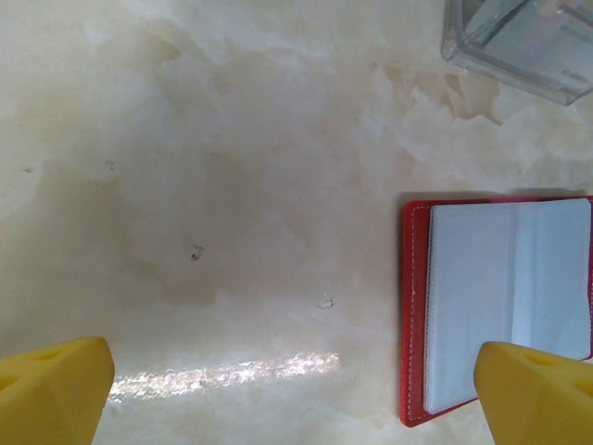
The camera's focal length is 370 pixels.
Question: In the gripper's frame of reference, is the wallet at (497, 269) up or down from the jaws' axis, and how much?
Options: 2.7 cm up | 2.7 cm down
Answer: 2.7 cm down

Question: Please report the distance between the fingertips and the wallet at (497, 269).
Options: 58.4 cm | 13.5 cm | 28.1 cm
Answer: 13.5 cm

